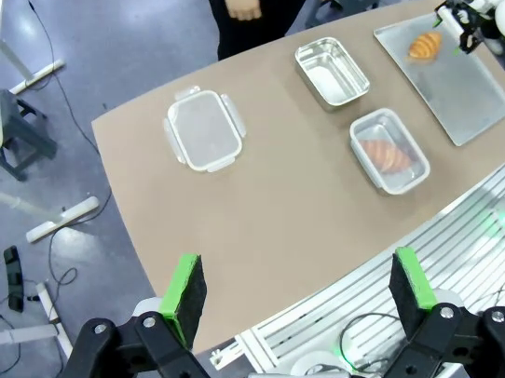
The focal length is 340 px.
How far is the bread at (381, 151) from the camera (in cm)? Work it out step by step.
Physical size ≈ 10.7 cm
Opposite edges: (369, 139), (401, 171)
Apparent size = sqrt((401 - 369)^2 + (171 - 139)^2) = 45 px
Depth = focal length * physical size / apparent size = 340 * 10.7 / 45 = 80.8 cm
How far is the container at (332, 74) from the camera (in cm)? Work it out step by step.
Physical size ≈ 18.1 cm
Opposite edges: (311, 43), (350, 101)
Apparent size = sqrt((350 - 311)^2 + (101 - 43)^2) = 70 px
Depth = focal length * physical size / apparent size = 340 * 18.1 / 70 = 87.9 cm
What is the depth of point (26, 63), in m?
1.72
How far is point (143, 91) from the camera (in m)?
1.76
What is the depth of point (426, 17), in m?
0.98
